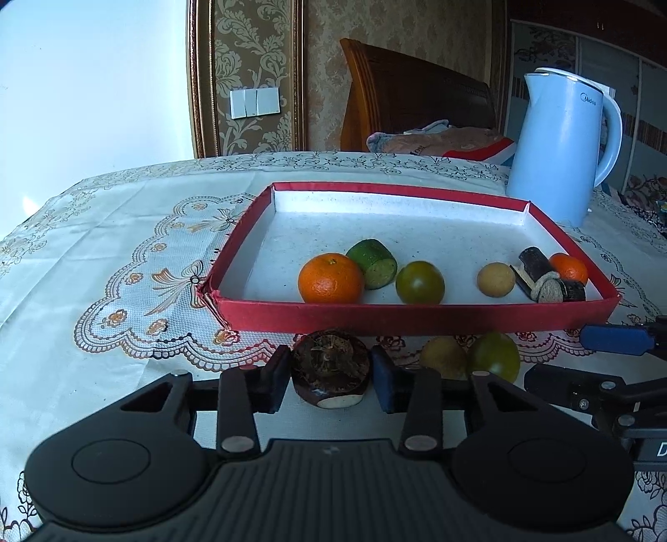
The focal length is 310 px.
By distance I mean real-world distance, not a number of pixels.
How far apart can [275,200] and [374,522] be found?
0.326m

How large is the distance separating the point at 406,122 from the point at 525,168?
1.049 metres

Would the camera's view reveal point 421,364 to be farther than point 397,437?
Yes

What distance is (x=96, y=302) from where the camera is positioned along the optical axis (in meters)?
0.211

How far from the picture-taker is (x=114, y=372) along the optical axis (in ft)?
0.522

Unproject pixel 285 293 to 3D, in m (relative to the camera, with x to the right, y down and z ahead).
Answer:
(-0.032, 0.012, 0.228)

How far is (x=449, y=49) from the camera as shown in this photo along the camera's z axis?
4.992 feet

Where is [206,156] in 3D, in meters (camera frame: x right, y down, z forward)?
(-0.351, -0.344, 0.799)

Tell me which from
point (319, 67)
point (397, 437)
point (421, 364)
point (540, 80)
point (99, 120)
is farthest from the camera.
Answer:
point (319, 67)

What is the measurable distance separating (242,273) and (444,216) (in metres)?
0.232

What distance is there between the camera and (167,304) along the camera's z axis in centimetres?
21.3

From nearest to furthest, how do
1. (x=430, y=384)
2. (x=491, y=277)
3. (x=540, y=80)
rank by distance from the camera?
(x=430, y=384) < (x=491, y=277) < (x=540, y=80)

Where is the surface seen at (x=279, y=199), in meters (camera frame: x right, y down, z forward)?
(-0.054, -0.086, 0.333)

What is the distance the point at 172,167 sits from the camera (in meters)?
0.544

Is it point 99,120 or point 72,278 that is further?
point 99,120

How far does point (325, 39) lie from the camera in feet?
3.073

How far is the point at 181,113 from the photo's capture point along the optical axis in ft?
2.319

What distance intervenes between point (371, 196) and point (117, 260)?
0.279m

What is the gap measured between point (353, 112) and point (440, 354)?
1.183m

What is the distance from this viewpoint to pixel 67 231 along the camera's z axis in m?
0.324

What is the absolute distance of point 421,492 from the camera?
0.045 meters

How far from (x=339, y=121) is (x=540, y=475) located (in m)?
1.327

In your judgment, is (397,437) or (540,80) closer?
(397,437)
